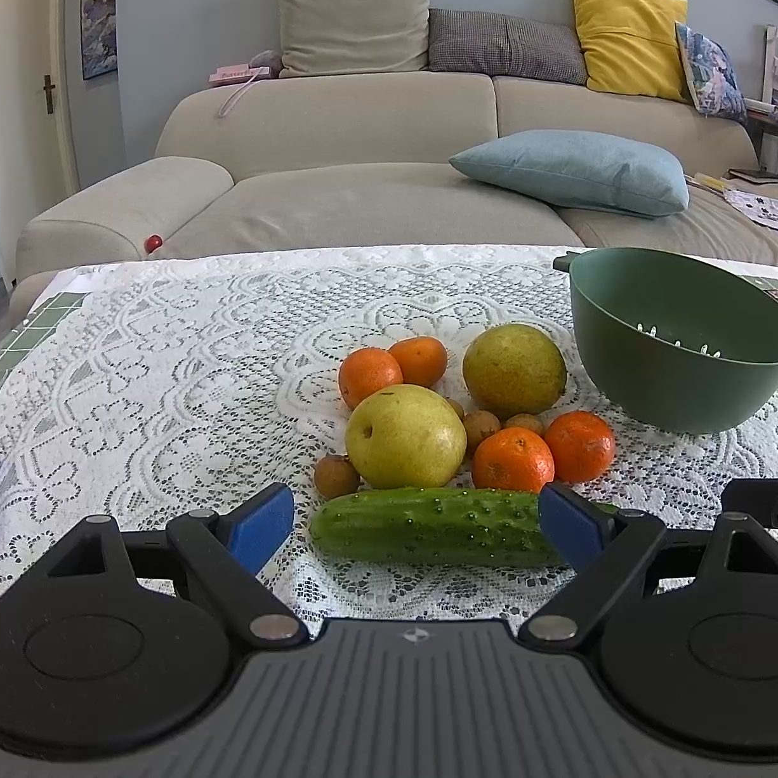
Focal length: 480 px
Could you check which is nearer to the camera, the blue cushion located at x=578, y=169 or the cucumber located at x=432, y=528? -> cucumber
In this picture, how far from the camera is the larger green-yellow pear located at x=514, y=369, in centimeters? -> 29.0
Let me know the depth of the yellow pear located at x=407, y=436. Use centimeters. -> 23.3
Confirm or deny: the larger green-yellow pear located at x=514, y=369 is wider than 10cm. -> No.
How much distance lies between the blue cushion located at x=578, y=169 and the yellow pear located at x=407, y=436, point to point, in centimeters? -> 72.1
